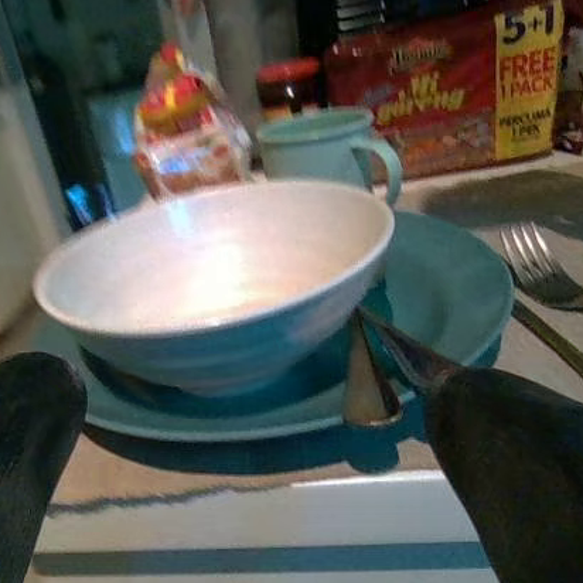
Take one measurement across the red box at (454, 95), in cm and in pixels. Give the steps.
Physical size ≈ 12.1 cm
Opposite edges: (439, 18), (469, 167)
Size in the image = √((469 − 439)² + (167 − 18)²) = 152 px
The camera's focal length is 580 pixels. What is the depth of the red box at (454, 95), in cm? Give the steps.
Distance = focal length × physical size / size in the image = 580 × 12.1 / 152 = 46.2 cm
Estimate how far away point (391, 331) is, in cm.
23.7
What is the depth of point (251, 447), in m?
0.234
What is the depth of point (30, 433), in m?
0.078
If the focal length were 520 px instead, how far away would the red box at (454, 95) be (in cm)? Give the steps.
Distance = focal length × physical size / size in the image = 520 × 12.1 / 152 = 41.4 cm
